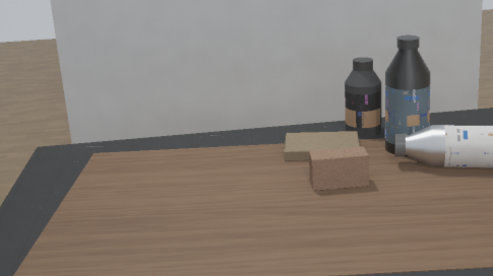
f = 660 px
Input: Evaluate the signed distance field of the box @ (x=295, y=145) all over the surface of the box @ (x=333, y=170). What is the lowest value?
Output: 0.056 m
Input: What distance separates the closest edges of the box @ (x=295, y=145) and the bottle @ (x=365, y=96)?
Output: 0.014 m
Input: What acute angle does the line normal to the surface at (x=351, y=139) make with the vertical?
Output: 0 deg
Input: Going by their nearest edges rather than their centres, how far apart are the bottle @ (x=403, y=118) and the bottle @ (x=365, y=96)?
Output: 0.035 m
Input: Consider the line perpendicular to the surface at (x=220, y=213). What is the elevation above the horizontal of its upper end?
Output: 90 deg
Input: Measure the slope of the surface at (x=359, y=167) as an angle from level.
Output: 90 deg
